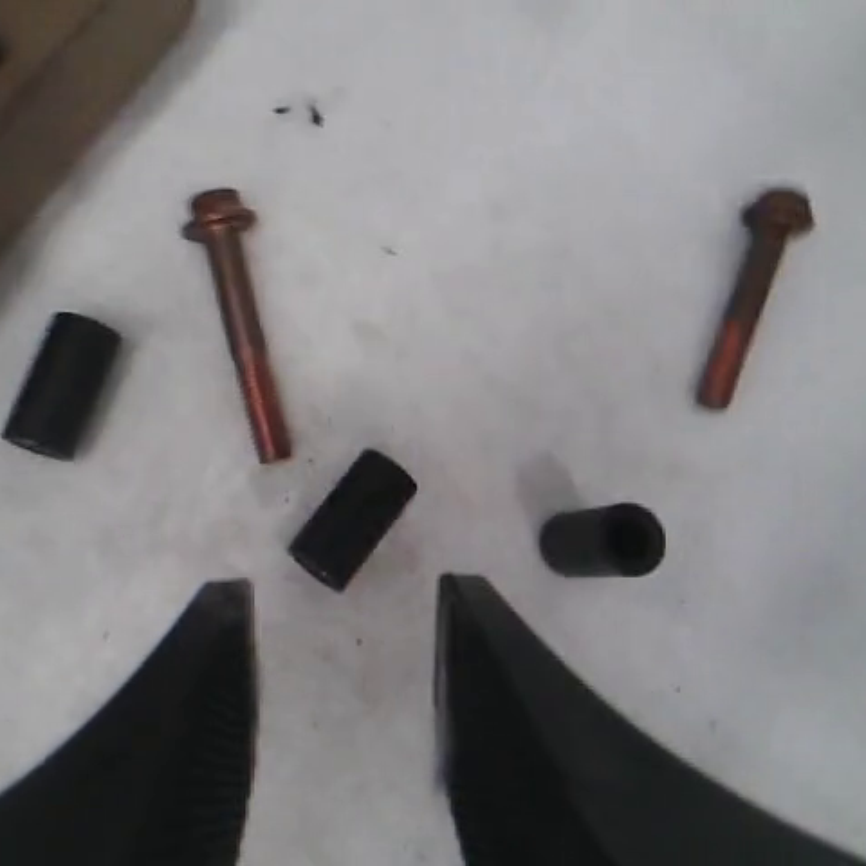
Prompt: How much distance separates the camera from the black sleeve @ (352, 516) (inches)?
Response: 7.5 inches

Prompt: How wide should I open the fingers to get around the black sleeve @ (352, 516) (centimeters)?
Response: 1.5 centimeters

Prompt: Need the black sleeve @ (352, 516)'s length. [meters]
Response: 0.031 meters

